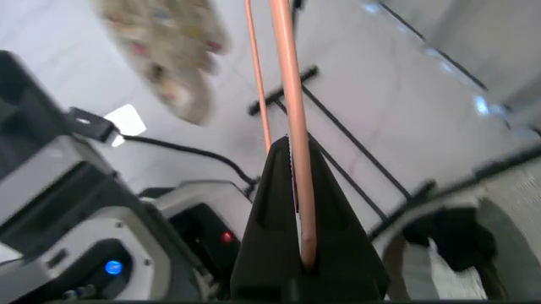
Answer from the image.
i need the depth for the point at <58, 290>
Answer in cm. Just the number.
Answer: 33.5
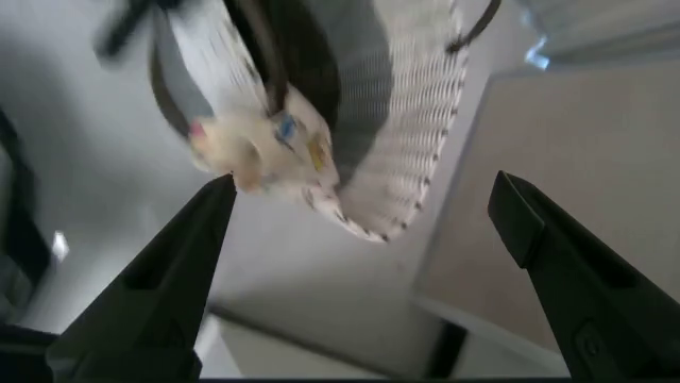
i need the depth for the point at <334, 316>
Answer in cm. Just the number.
Answer: 91.9
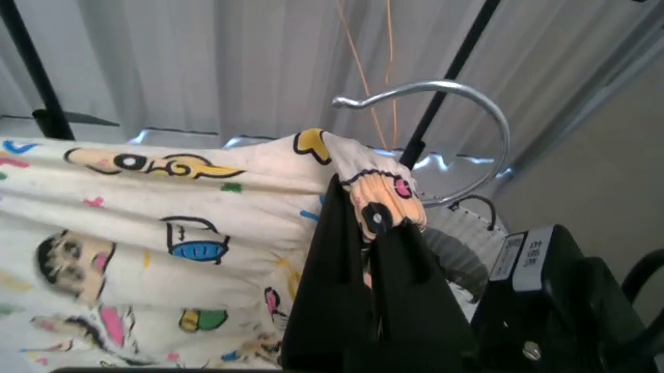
i need the depth for the point at <97, 88>
Answer in cm. Just the number.
Answer: 137.8
